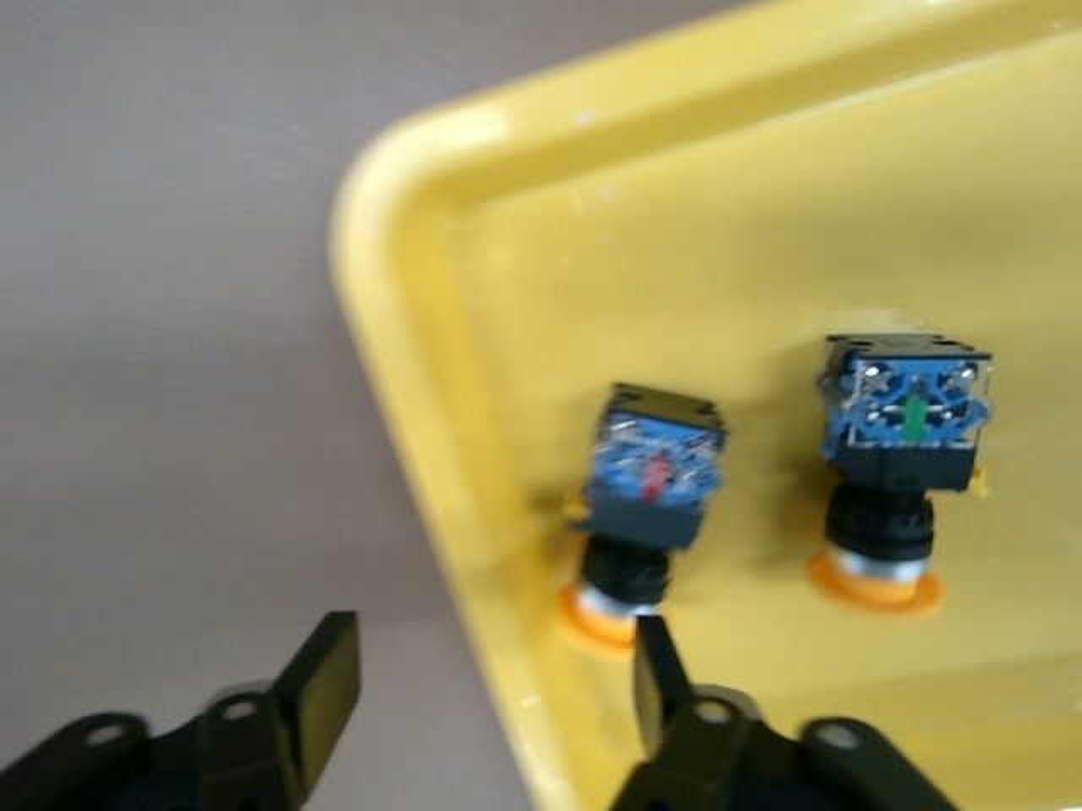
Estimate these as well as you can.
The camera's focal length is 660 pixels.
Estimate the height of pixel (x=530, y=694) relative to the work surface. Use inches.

Its height is 1.0 inches.

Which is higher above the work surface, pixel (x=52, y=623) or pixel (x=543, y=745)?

It's pixel (x=543, y=745).

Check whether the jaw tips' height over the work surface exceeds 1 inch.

Yes.

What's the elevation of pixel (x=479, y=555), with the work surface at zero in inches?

It's 1.0 inches up.

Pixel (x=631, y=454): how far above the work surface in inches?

Its height is 1.1 inches.

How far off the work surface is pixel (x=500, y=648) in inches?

Its height is 1.0 inches.

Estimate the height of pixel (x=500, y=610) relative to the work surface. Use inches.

It's 1.0 inches up.

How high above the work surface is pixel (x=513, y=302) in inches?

It's 0.0 inches up.

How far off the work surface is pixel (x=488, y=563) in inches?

Its height is 0.9 inches.

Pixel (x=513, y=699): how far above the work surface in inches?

It's 1.1 inches up.

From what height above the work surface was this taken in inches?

The camera is at 7.7 inches.

